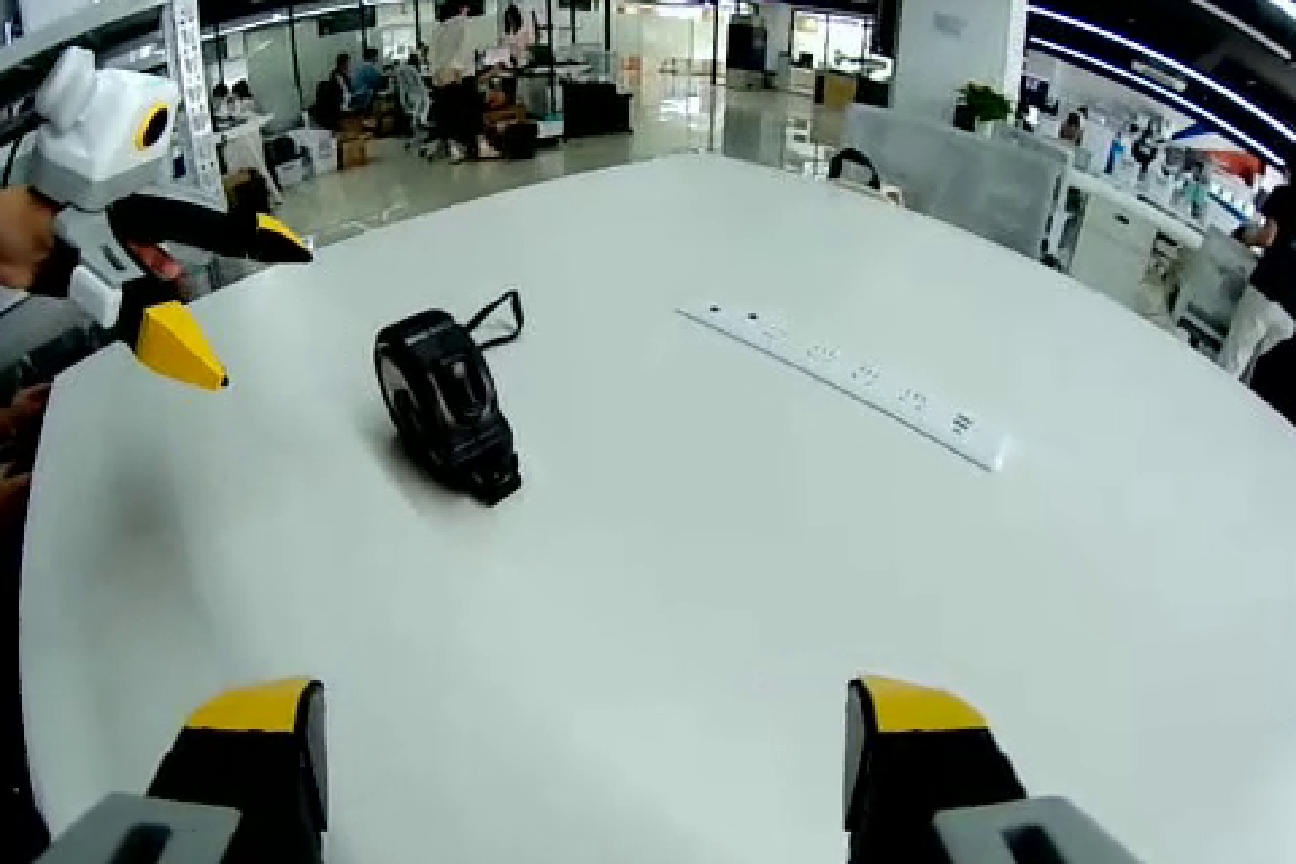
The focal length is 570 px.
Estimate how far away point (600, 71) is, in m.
4.958
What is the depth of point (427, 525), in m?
0.297
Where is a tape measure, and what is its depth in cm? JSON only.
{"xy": [444, 390], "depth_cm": 28.8}
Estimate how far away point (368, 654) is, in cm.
23.1
